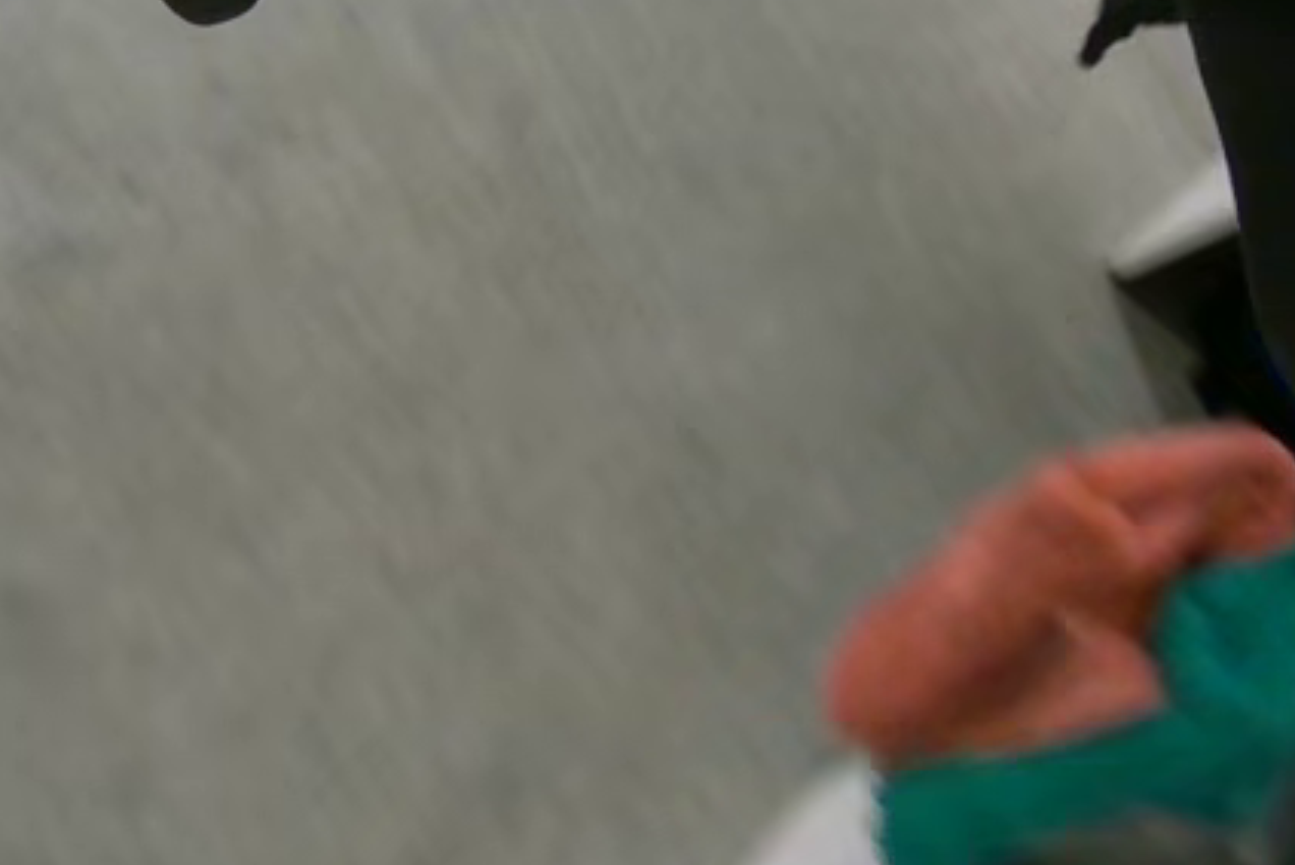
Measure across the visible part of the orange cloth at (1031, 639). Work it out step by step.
True size ≈ 22.7 cm
Edge pixels: (898, 766), (1253, 430)
Size in the image = √((1253 − 898)² + (766 − 430)²) = 489 px
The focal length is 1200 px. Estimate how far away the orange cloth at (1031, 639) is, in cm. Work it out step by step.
Depth = focal length × true size / size in the image = 1200 × 22.7 / 489 = 55.7 cm
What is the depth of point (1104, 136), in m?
1.89
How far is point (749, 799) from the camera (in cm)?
87.1
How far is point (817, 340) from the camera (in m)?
1.15
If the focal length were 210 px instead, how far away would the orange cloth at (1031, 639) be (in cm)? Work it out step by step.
Depth = focal length × true size / size in the image = 210 × 22.7 / 489 = 9.7 cm
